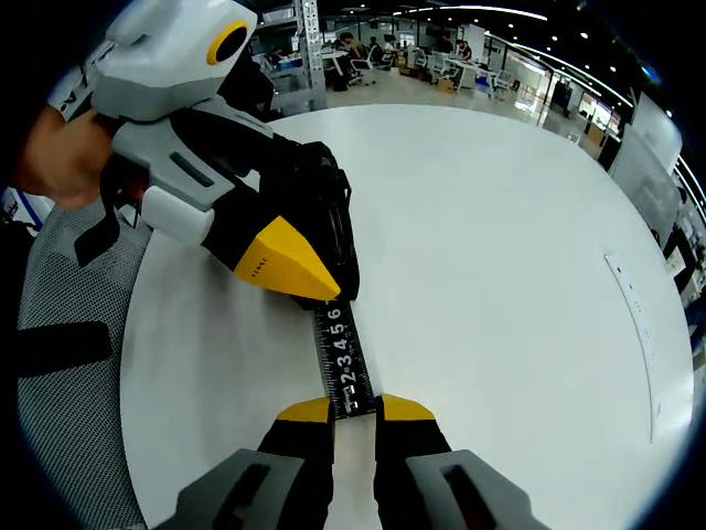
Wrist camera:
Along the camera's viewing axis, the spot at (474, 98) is 259 centimeters out.
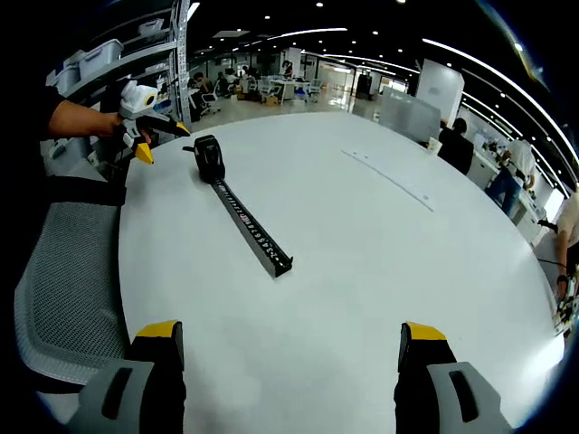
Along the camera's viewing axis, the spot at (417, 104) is 83 centimeters out.
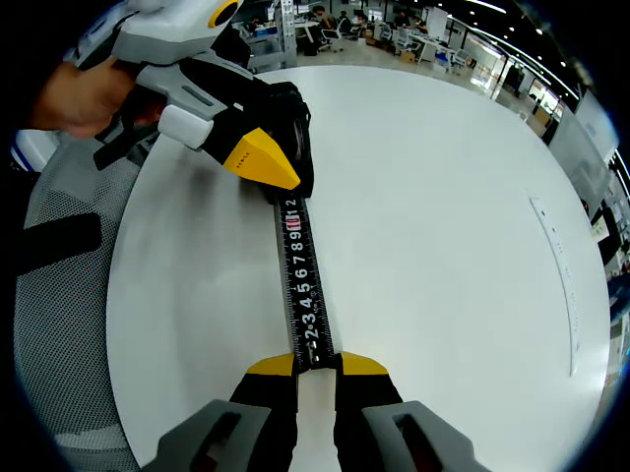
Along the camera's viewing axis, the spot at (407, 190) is 18 centimeters out.
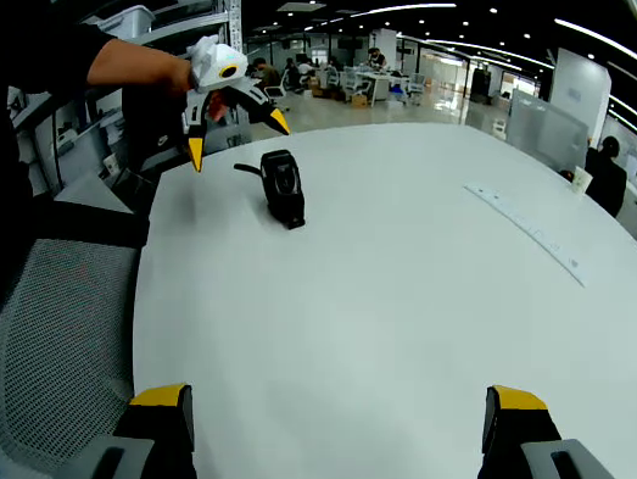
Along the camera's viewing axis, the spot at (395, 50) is 441 centimeters out.
